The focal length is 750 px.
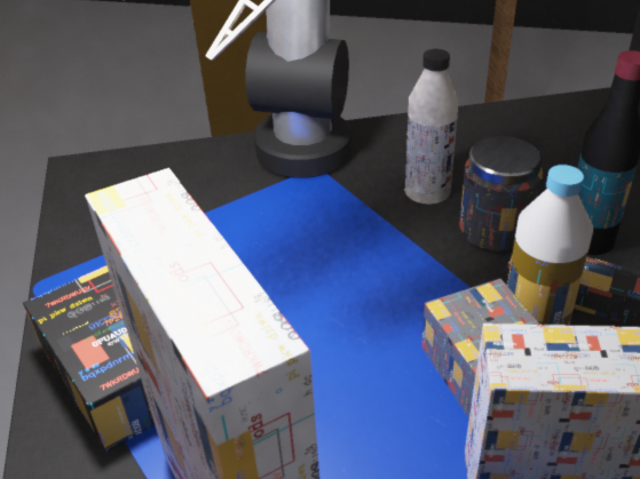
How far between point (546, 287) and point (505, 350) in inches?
7.41

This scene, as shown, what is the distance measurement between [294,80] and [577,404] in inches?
21.58

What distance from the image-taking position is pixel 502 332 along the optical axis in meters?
0.535

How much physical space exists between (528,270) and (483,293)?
48mm

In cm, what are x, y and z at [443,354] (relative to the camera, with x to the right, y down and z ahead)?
(11.5, 10.8, 68.8)

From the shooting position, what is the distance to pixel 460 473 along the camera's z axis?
0.628 metres

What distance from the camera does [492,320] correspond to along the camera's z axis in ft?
2.218

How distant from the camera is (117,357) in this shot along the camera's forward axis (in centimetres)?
66.1

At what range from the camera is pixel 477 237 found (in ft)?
2.769

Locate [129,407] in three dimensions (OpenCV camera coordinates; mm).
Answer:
(-163, 145, 652)

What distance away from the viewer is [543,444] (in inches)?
20.84

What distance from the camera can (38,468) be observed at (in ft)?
2.157

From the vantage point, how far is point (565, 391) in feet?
1.611

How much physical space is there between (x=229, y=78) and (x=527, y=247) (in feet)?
4.559

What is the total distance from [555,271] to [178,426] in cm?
37.2

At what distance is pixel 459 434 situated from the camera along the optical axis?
0.658 meters

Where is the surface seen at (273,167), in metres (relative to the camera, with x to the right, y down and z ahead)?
(-0.061, -0.094, 0.978)
